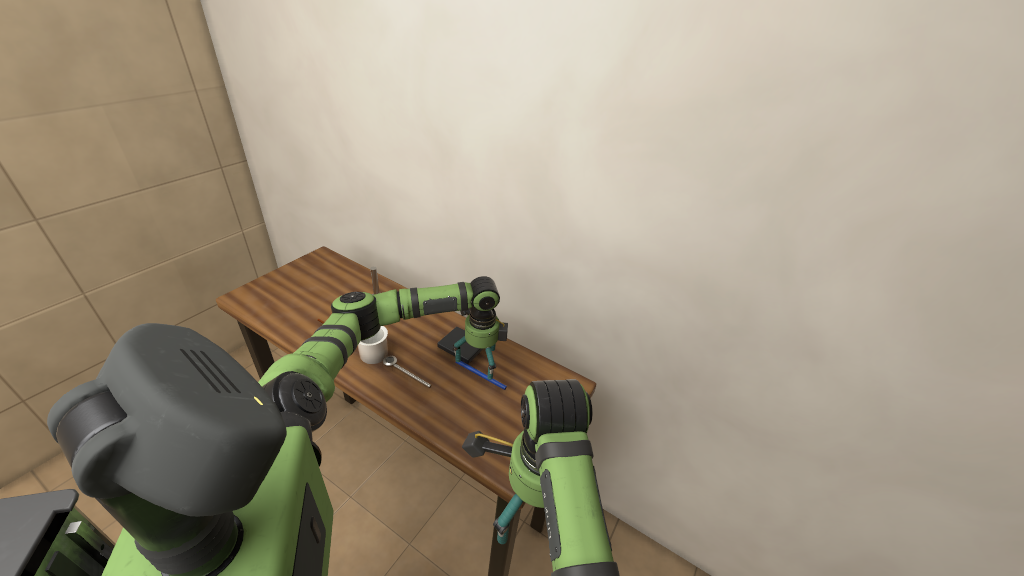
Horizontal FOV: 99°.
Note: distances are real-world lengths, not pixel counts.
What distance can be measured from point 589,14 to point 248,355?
2165 mm

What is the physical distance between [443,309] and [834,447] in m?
1.01

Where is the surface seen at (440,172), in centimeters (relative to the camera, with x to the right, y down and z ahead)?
(-21.8, -35.2, 132.8)

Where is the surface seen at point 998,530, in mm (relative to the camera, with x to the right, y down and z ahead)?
(1066, 531, 955)

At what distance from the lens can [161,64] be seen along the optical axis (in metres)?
1.52

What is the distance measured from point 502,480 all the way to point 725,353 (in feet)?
2.09

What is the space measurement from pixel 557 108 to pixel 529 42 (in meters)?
0.15

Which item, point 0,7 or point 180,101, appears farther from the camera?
point 180,101

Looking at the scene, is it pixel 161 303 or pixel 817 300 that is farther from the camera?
pixel 161 303

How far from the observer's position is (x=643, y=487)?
1526 mm

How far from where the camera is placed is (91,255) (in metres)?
1.56

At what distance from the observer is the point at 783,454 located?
3.793 ft

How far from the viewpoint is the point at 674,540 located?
1.57 metres

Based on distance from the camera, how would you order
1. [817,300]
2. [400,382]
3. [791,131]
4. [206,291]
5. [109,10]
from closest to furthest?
[791,131]
[817,300]
[400,382]
[109,10]
[206,291]

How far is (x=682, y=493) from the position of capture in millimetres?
1435

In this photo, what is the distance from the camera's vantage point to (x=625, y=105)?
0.95 meters

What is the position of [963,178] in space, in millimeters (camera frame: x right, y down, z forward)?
(743, -180, 718)

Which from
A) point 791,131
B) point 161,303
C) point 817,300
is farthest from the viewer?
point 161,303

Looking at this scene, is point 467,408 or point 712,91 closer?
point 712,91

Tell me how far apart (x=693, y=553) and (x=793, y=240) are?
1.24m

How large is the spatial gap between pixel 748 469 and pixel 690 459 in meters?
0.16

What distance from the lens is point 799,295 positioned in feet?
3.09

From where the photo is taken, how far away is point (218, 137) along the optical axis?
5.796 ft
